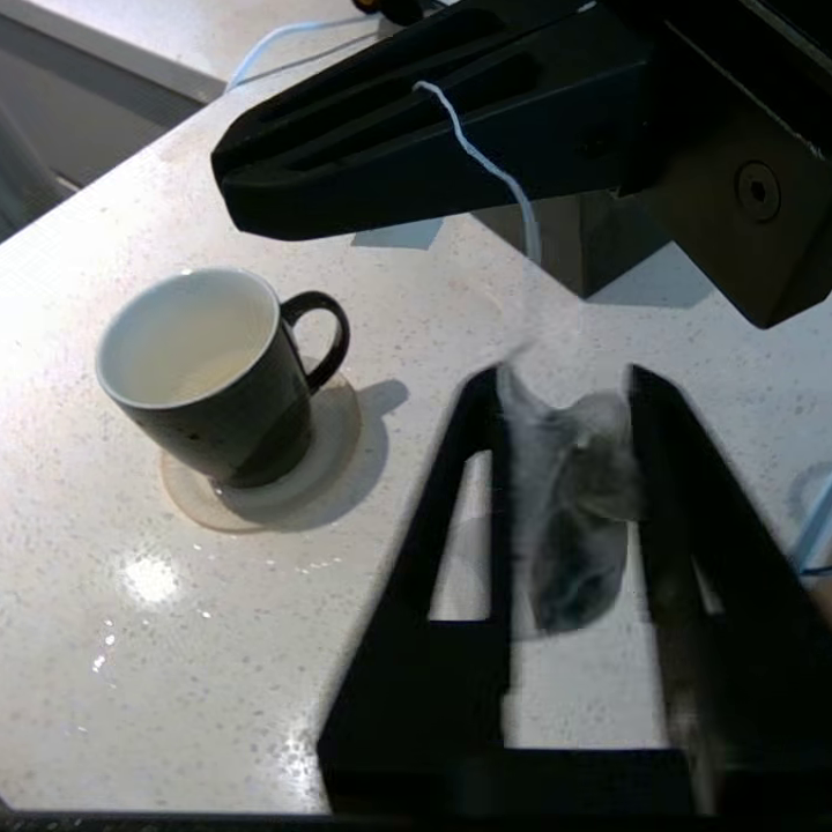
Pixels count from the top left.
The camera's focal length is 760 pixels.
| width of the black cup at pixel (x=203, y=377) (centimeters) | 10.7 |
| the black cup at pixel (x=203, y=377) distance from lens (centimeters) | 37.6 |
